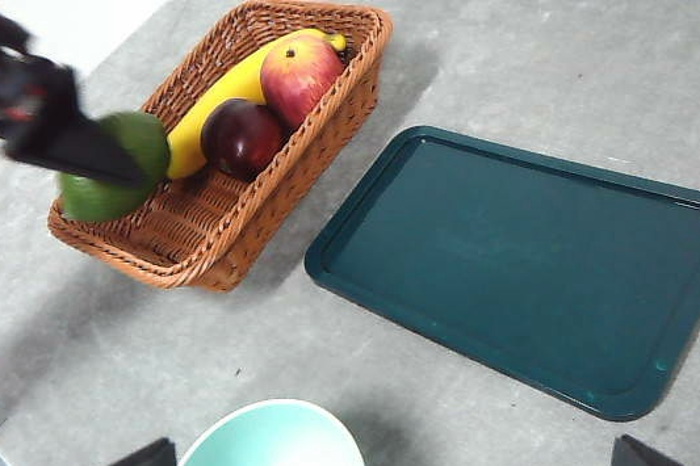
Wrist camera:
Measured from the gripper's fingertips, which is farther: the red-orange fruit at (300, 78) or the dark teal tray at (529, 268)?
Answer: the red-orange fruit
State whether the avocado at (145, 142) lies to the right or left of the red-orange fruit at (300, 78) as seen in the image.
Answer: left
which way do i move the gripper sideways to get away from the dark purple fruit at (239, 134)?
Answer: right
Which vertical direction in the frame gets the dark teal tray at (529, 268) over to the avocado at (145, 142)?
Answer: up
The dark purple fruit at (239, 134) won't move. To reach it, does the dark teal tray at (529, 268) go up or down in the image?
Answer: up
